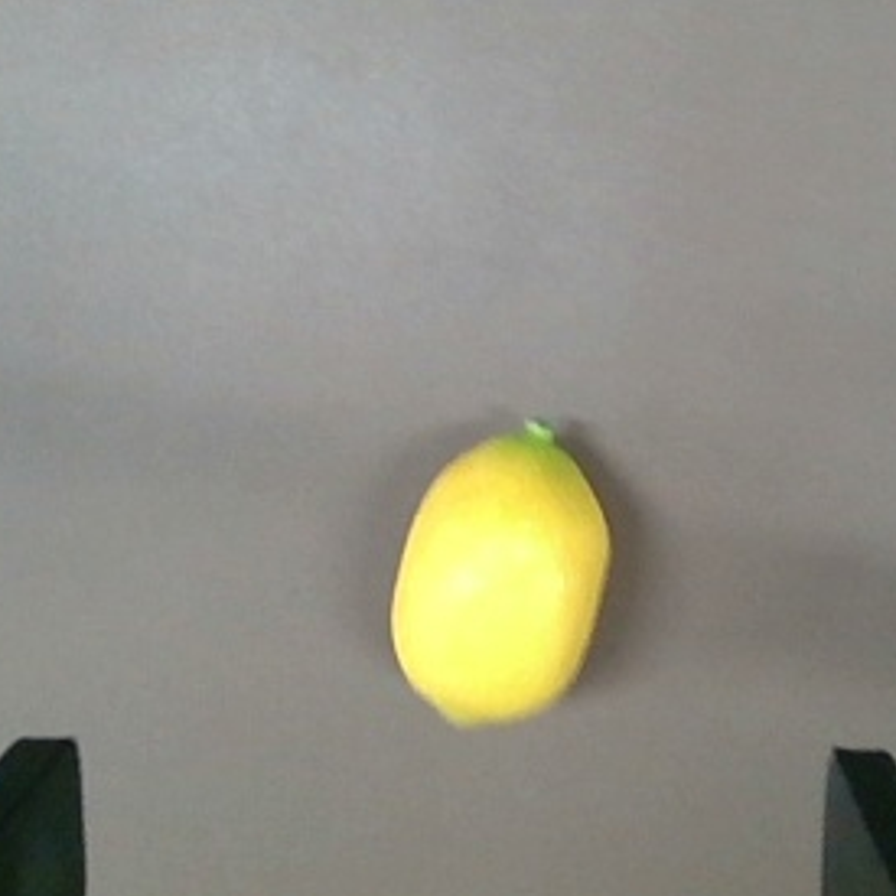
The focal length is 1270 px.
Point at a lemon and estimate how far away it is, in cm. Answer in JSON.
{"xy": [506, 555], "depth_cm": 35.2}
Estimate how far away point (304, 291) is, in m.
0.415
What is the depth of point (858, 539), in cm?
39.6
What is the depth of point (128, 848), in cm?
43.7
